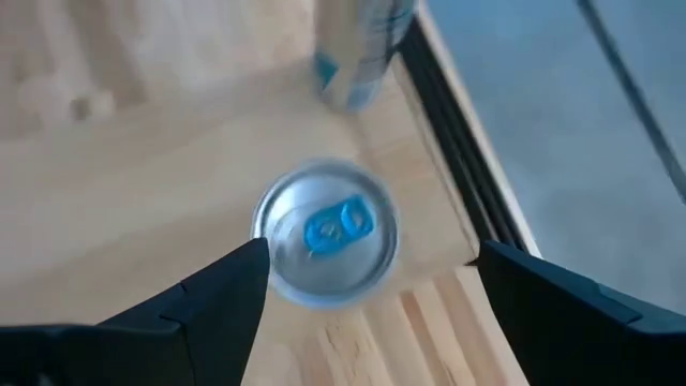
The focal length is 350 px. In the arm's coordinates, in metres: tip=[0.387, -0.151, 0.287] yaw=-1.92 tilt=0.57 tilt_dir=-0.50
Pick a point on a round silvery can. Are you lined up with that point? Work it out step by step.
Round silvery can: pixel (326, 232)
Spot straight below the gripper: (374, 253)
Gap right in the picture ≈ -0.017 m
Gap up in the picture ≈ 0.008 m
Picture right, in the arm's axes = (cos(yaw), sin(yaw)) = (cos(-1.92), sin(-1.92)) = (-0.342, -0.940)
Picture up, in the arm's axes = (-sin(yaw), cos(yaw)) = (0.940, -0.342)
Move = gap right × picture right + gap up × picture up = -0.017 × (-0.342, -0.940) + 0.008 × (0.940, -0.342) = (0.013, 0.013) m
Target = tip + move = (0.387, -0.151) + (0.013, 0.013) = (0.400, -0.138) m
Distance to move = √(0.013² + 0.013²) = 0.018 m
Lined up (within 0.02 m)? 0.018 < 0.02, so yes
